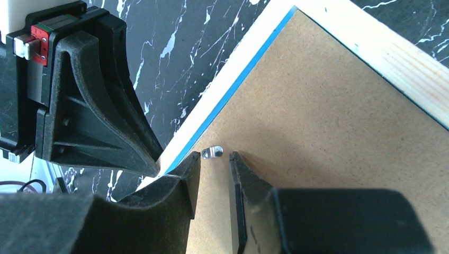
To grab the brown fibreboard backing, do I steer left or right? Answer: Right.
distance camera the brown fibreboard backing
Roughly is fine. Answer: Approximately 0.12 m.
